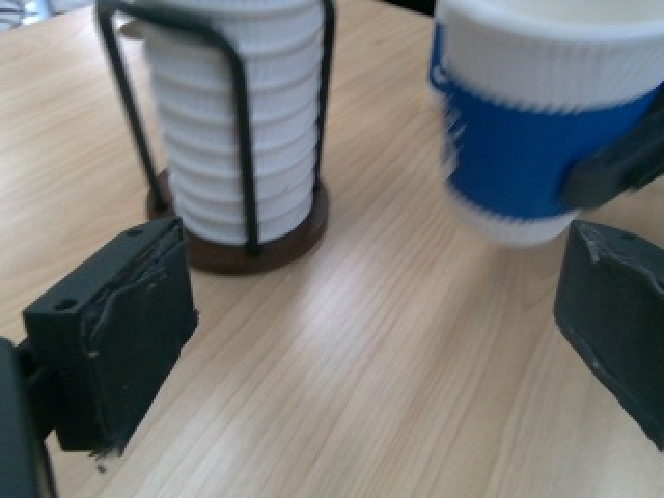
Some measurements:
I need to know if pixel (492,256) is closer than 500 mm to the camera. yep
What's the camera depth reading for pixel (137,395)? Approximately 80 mm.
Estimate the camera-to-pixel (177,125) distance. 202 mm, roughly.
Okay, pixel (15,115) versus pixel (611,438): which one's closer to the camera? Pixel (611,438), I think.
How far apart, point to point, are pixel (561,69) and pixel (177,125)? My estimate is 154 mm.
